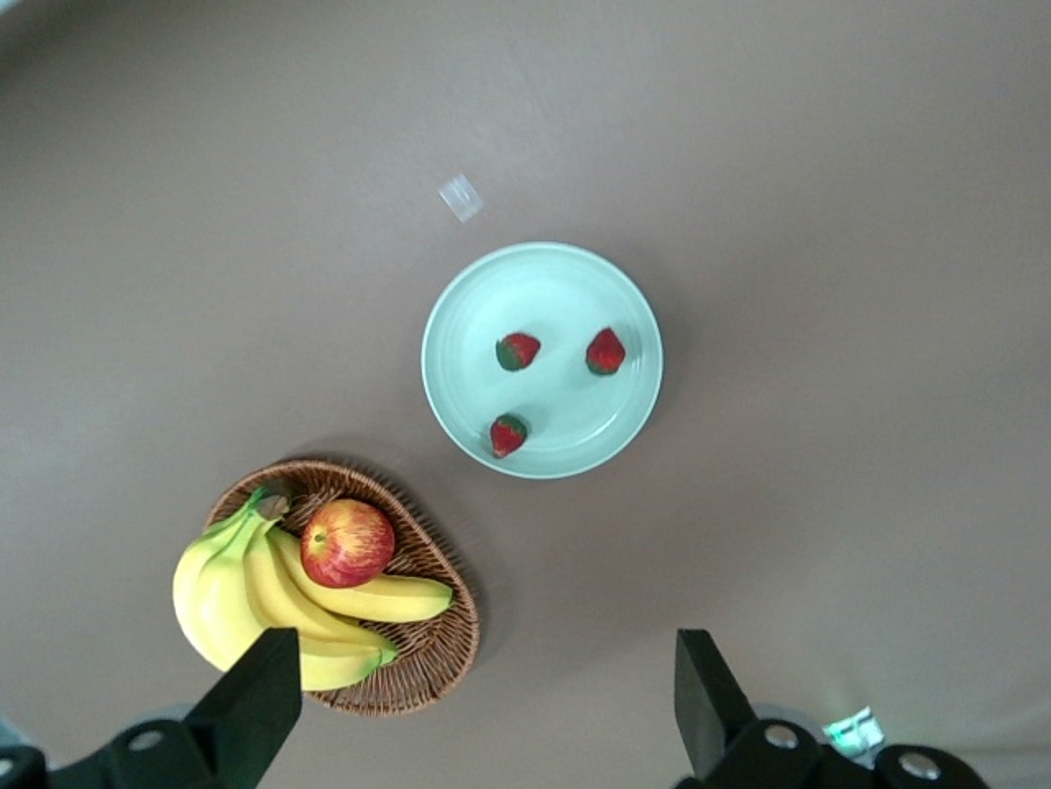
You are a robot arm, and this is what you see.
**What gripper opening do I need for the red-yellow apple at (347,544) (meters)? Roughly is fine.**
I'd put it at 0.08 meters.

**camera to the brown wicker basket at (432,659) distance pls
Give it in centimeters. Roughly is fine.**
The brown wicker basket at (432,659) sits about 62 centimeters away.

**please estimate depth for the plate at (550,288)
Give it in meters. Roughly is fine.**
The depth is 0.52 meters.

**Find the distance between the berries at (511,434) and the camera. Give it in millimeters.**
It's about 531 millimeters away.

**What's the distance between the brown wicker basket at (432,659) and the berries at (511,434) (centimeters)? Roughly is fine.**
Best guess: 25 centimeters.

